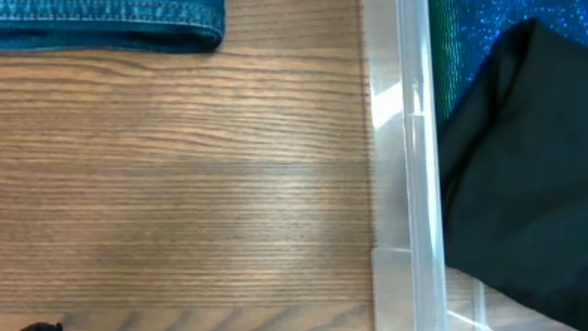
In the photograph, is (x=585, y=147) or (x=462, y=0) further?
(x=462, y=0)

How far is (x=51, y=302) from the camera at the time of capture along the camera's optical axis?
0.926 ft

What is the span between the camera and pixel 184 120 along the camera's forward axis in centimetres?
29.9

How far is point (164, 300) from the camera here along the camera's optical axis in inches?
11.38

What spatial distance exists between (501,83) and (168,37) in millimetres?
195

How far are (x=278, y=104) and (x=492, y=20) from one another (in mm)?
134

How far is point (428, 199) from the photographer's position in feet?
0.574

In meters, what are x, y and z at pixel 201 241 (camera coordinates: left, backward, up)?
(0.057, -0.294, -0.047)

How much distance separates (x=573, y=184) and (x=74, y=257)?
284mm

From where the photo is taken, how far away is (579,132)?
0.254 meters

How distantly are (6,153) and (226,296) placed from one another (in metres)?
0.157

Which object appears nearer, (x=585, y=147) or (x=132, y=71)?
(x=585, y=147)

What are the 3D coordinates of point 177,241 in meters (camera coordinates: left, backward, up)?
(0.071, -0.293, -0.046)

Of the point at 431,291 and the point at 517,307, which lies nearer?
the point at 431,291

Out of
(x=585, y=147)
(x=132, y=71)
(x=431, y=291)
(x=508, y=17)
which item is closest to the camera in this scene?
(x=431, y=291)

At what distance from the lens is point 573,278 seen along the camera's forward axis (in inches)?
10.11

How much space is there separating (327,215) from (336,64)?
3.83 inches

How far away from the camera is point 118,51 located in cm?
29.8

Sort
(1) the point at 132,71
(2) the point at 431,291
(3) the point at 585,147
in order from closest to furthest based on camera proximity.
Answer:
(2) the point at 431,291 < (3) the point at 585,147 < (1) the point at 132,71

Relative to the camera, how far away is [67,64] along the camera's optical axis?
29.4 centimetres

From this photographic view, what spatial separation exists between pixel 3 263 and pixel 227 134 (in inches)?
6.01

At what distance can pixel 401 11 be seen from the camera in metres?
0.182

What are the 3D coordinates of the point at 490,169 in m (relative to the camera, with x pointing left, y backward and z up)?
(-0.102, -0.251, -0.002)
